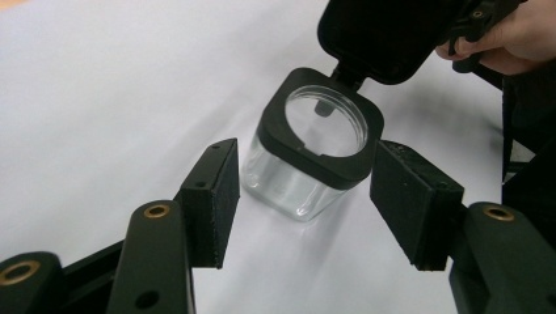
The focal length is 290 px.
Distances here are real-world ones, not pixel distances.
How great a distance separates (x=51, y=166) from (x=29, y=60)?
0.345ft

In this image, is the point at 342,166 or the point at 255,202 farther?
the point at 255,202

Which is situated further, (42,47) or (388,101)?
(388,101)

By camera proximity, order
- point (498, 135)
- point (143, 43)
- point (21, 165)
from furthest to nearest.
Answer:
point (498, 135)
point (143, 43)
point (21, 165)

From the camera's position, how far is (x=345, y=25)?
186 mm

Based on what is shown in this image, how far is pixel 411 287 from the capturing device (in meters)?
0.225

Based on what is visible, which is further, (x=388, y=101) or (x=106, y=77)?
(x=388, y=101)

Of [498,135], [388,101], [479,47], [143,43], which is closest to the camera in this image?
[479,47]

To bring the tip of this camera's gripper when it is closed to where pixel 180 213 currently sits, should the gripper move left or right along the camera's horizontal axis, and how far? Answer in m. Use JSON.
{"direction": "left", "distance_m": 0.034}

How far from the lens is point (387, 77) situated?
198 millimetres

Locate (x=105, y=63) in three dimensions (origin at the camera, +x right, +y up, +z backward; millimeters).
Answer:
(-154, 84, -252)

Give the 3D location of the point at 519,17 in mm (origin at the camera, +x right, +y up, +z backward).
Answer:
(194, 112, -227)

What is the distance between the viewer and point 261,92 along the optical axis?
288mm

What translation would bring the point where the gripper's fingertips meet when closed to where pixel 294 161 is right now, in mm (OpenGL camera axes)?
(0, -1, -53)

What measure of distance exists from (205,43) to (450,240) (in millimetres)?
293

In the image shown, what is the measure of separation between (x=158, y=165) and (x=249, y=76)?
0.440 ft

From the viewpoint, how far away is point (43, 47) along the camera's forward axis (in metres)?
0.243

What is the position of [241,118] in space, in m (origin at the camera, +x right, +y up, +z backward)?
(-0.033, 0.036, -0.263)

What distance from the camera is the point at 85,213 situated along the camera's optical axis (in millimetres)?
186

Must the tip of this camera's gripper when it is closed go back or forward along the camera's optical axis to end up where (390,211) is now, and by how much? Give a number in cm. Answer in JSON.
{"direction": "back", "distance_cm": 1.8}

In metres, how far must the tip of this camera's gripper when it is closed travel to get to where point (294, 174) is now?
0.072

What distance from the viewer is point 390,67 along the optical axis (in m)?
0.193

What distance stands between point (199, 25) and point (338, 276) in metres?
0.288

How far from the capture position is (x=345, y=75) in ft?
0.667

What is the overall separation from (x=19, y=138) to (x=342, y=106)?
9.05 inches

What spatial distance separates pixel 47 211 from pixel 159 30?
0.658 ft

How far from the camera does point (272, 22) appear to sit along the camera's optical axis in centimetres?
35.2
